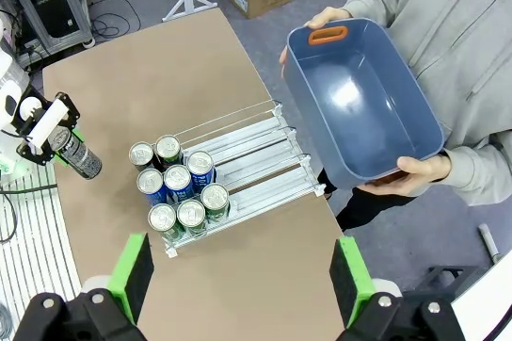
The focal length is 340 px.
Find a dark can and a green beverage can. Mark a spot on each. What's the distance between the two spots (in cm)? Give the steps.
Dark can: pixel (70, 148), depth ≈ 57.5 cm
Green beverage can: pixel (164, 221), depth ≈ 59.7 cm
Gap in the image plane ≈ 22.0 cm
Depth gap = 59.7 − 57.5 = 2.2 cm
Total distance = √(gap in the image plane² + depth gap²) = √(22.0² + 2.2²) = 22.1 cm
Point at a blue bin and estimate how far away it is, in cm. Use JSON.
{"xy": [366, 113], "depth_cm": 61.9}
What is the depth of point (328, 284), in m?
0.683
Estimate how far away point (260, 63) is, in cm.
202.2
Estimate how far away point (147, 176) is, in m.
0.635
